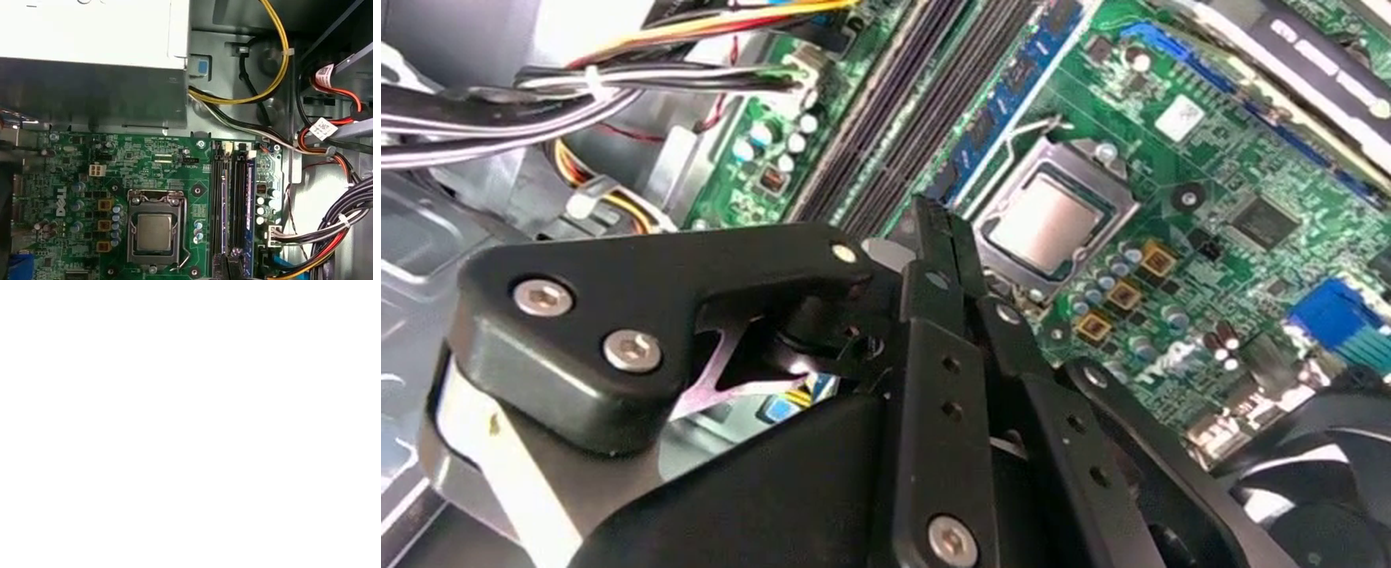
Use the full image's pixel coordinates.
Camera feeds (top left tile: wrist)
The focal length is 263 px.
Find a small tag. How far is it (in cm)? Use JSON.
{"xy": [321, 128], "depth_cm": 18.1}
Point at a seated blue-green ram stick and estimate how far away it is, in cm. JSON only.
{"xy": [250, 198], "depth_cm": 22.8}
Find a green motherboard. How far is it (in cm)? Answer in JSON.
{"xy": [73, 166], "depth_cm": 23.5}
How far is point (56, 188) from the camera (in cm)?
23.3
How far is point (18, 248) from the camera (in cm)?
22.4
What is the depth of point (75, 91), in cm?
14.0
